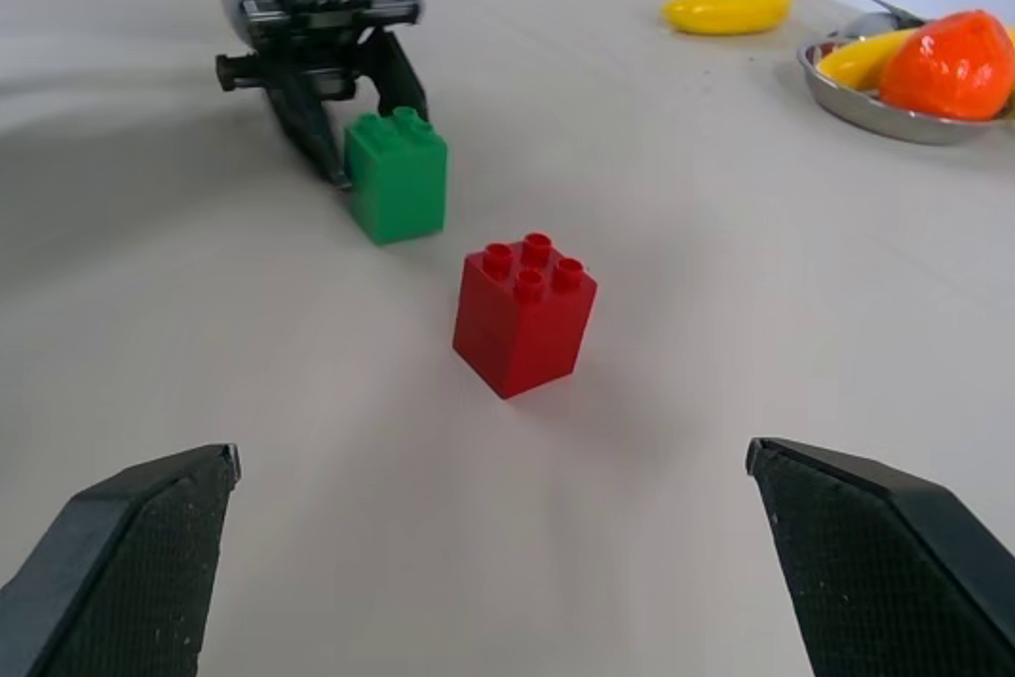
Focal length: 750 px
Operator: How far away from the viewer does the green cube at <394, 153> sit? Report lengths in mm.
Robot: approximately 282 millimetres
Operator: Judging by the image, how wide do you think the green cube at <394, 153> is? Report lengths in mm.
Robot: approximately 39 millimetres
